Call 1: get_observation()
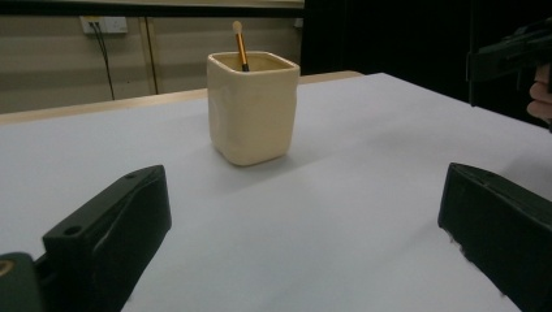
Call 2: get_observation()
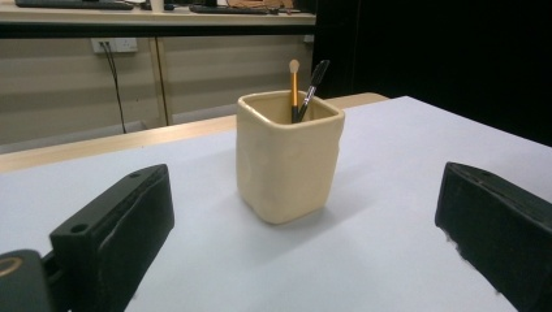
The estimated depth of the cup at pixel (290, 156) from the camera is 232mm.
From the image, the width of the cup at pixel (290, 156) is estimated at 97mm.
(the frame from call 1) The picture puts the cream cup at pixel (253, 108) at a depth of 277mm.
